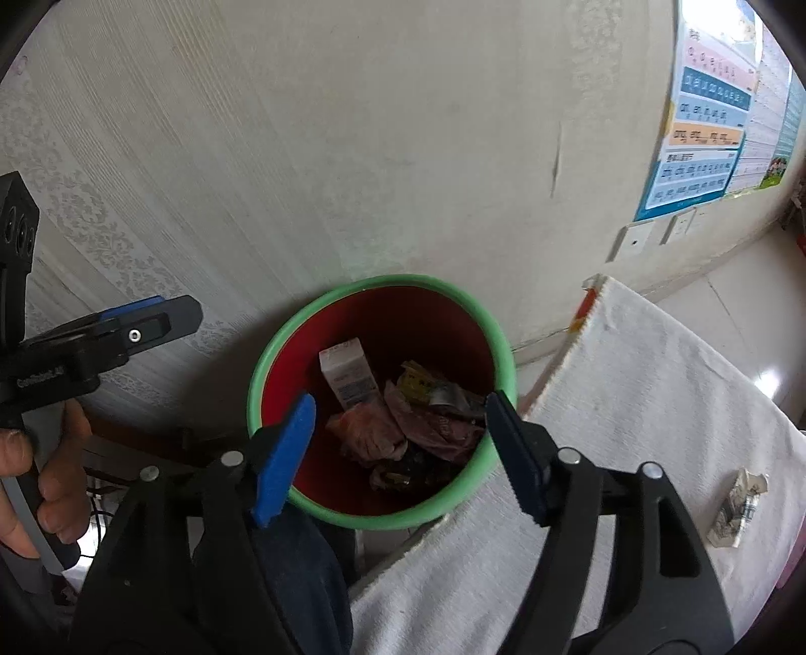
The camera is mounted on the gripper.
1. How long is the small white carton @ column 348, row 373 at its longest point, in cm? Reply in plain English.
Roughly 7.4 cm.
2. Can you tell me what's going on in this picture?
A gripper with one blue and one black finger is held over a round bin with some rubbish in it, beside a surface covered with a white cloth.
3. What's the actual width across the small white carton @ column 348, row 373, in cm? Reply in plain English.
Approximately 5.2 cm.
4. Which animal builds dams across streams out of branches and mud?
The beaver
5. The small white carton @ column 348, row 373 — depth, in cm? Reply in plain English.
It's roughly 34.1 cm from the lens.
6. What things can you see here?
A bin with rubbish in it, a white cloth, a crumpled wrapper, wall posters, wall sockets, a hand and a gripper.
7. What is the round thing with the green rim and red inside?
A rubbish bin
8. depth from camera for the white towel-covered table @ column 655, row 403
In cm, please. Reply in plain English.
Depth: 21.1 cm.
